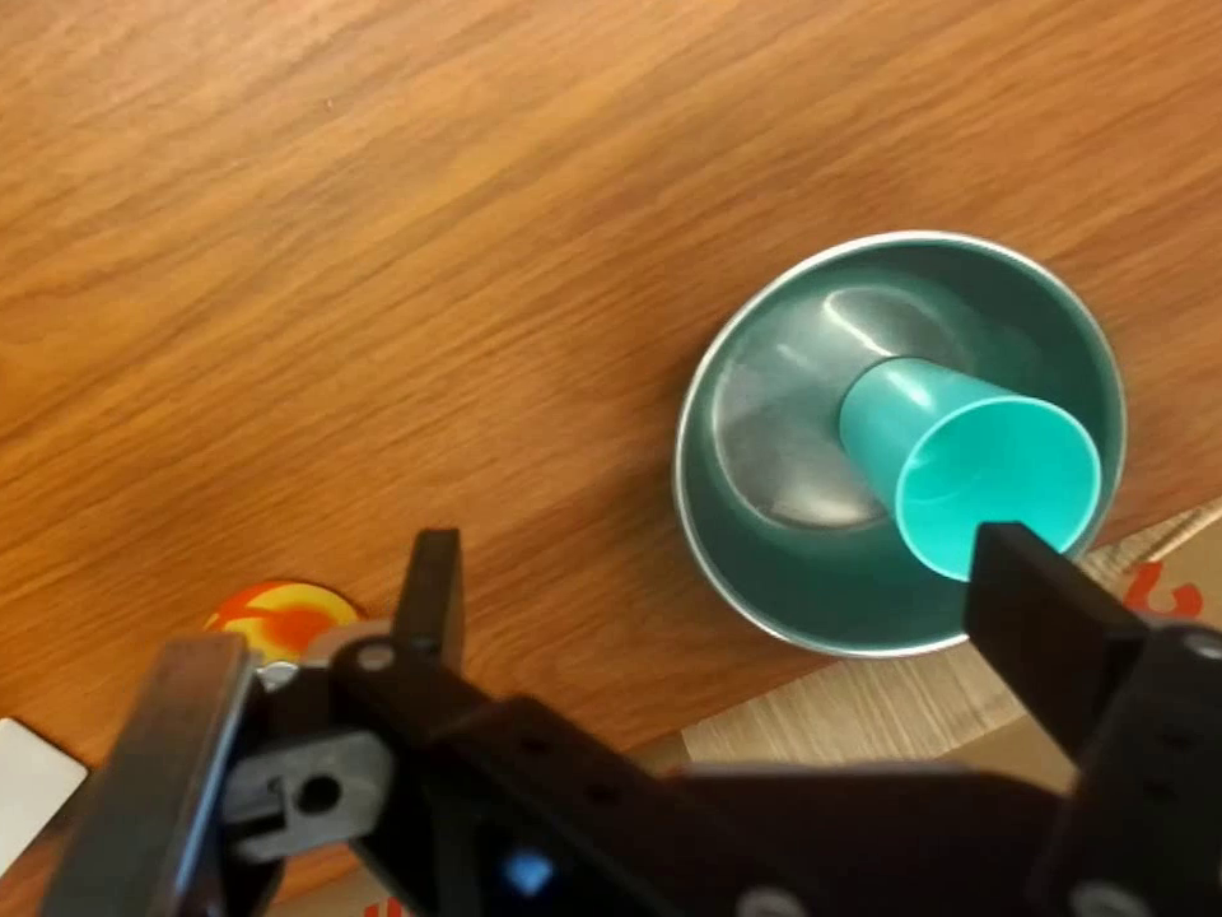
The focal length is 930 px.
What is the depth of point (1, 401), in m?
0.300
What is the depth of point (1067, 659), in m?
0.134
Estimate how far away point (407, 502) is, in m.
0.314
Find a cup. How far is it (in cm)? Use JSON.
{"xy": [968, 454], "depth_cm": 27.7}
